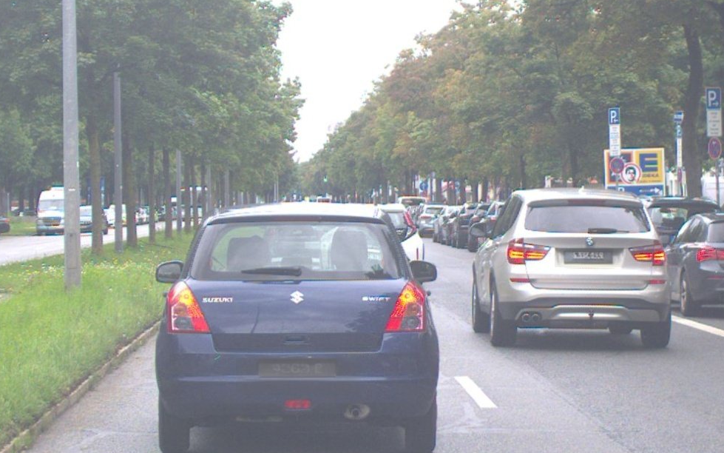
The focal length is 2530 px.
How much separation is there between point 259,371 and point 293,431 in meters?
0.73

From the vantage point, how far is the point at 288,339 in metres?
14.1

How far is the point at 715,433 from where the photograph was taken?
16651mm

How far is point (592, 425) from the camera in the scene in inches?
681

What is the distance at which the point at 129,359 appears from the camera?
2159 cm

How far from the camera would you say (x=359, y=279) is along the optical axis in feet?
46.6

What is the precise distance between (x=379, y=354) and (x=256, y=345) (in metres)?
0.68

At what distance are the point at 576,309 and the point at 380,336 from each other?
11088 millimetres

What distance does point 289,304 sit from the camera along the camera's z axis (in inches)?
556

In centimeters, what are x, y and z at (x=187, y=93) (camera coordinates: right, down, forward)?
(-423, -319, 6132)

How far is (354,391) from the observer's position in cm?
1398

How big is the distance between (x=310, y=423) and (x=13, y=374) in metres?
3.00

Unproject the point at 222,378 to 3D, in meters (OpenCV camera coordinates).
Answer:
(-0.77, 0.83, 14.01)

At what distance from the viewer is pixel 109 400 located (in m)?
19.1

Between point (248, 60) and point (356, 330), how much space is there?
39.5 m

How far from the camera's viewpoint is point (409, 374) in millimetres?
14045

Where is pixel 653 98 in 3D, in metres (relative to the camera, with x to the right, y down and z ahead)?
(8.18, -3.56, 71.20)

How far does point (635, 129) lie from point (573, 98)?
910 cm
